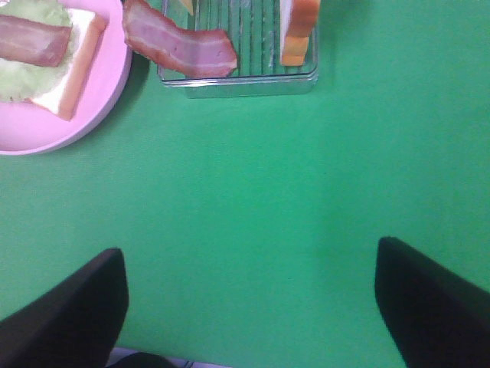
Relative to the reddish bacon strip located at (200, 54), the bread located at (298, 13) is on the right in the image.
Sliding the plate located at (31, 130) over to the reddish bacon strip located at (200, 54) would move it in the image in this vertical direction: up.
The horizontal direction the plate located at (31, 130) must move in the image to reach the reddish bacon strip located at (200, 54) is right.
